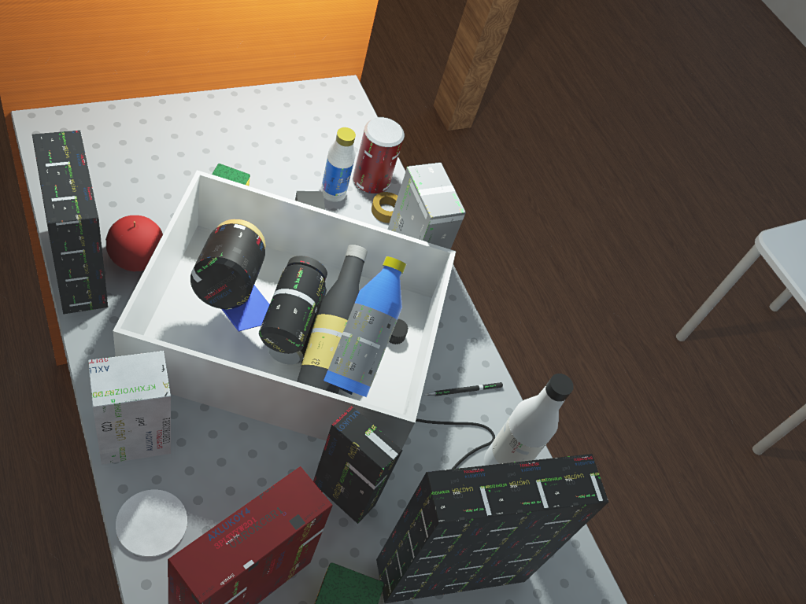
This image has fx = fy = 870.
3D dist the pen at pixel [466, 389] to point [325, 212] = 34 centimetres
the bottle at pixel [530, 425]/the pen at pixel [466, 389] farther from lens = The pen
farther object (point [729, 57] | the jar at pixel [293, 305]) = Point [729, 57]
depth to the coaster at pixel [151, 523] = 108 centimetres
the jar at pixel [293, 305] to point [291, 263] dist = 8 centimetres
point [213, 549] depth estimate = 89 centimetres
